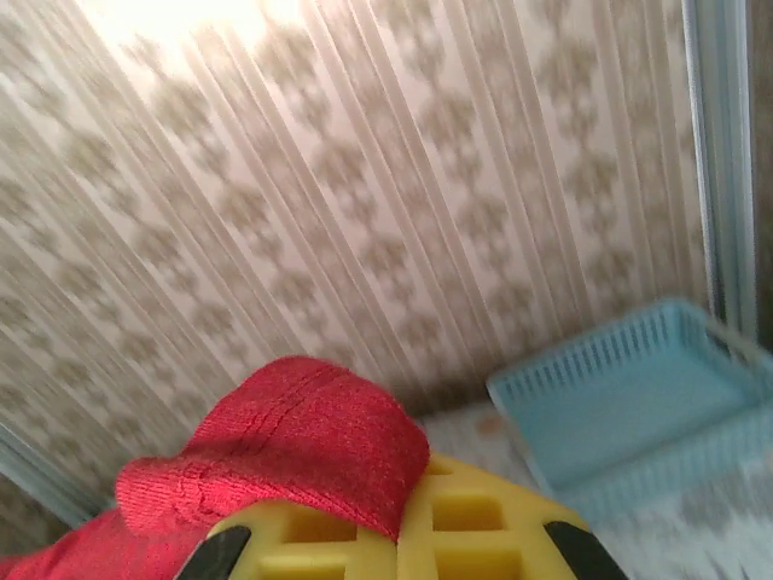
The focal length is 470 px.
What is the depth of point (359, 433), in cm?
8.0
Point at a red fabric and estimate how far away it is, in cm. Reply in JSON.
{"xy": [307, 434], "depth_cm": 8.0}
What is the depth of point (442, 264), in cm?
65.1
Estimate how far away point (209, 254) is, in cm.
65.1
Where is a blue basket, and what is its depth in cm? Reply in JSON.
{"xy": [647, 405], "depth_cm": 62.5}
